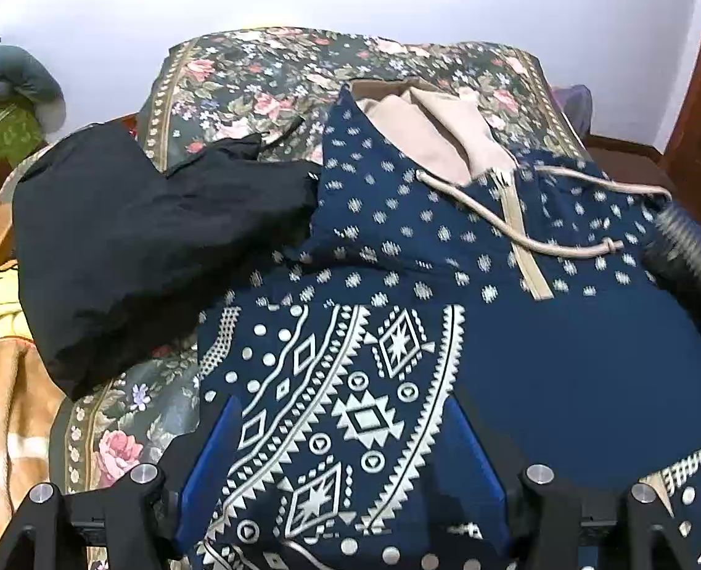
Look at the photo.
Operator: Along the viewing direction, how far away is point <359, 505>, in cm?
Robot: 15.8
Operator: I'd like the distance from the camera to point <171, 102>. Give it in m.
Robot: 0.440
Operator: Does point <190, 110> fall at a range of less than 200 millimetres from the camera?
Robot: Nope
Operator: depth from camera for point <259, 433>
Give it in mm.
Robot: 195
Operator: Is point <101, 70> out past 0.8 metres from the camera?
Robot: Yep
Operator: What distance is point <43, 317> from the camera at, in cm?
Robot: 23.2
